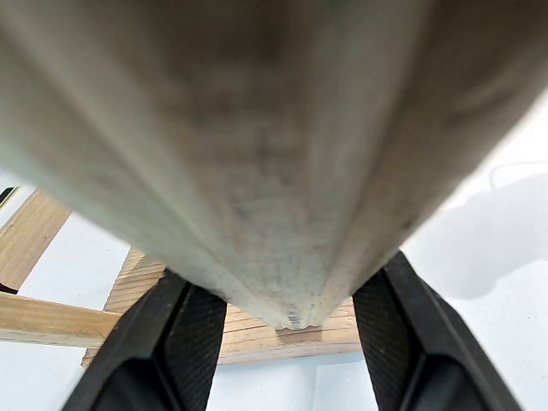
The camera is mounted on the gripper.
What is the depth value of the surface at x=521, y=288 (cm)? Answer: 18.6 cm
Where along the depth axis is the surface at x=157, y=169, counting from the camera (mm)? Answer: 40 mm
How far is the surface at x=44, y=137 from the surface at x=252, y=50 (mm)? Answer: 32 mm
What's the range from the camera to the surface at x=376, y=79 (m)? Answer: 0.032 m
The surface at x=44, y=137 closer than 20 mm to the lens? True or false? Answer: false
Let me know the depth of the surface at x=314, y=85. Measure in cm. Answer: 3.3 cm
